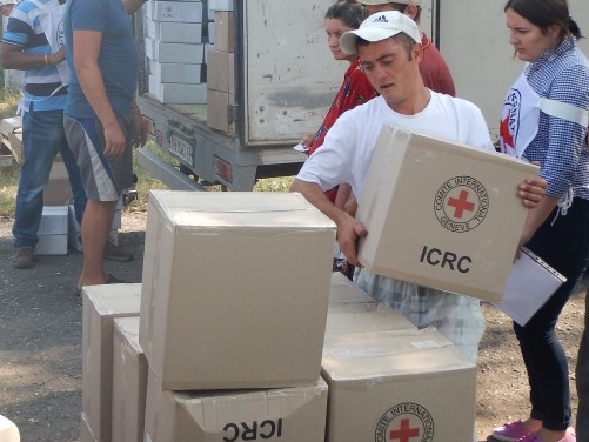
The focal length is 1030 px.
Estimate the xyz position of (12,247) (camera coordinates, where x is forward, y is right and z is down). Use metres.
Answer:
(7.24, -1.99, 0.19)

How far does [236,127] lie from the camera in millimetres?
5227

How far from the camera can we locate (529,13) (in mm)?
3587

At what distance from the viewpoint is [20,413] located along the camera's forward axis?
4.43m

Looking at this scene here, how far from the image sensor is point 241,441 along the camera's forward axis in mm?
2339

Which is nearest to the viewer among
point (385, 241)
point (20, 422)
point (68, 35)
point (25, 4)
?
point (385, 241)

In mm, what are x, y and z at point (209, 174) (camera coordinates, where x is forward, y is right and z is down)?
(5894, -484, -266)

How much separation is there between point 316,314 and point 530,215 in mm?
1286

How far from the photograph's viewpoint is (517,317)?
11.4ft

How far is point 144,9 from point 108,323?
5.05 m

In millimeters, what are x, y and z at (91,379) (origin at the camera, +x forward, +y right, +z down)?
(2969, -586, 456)

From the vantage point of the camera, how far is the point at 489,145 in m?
3.08

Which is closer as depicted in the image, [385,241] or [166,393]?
[166,393]

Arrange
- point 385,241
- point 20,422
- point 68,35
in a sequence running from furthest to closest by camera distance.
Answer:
point 68,35 → point 20,422 → point 385,241

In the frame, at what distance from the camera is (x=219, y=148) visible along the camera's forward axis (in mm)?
5660

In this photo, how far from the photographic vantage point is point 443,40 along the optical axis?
17.9ft

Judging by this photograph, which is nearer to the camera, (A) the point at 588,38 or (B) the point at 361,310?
(B) the point at 361,310

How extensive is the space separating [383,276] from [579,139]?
0.99 metres

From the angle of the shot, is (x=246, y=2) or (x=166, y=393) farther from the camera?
(x=246, y=2)

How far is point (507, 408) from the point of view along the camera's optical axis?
180 inches

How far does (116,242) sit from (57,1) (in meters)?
1.62

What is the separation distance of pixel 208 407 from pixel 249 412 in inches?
3.8

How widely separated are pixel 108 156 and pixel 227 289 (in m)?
3.47
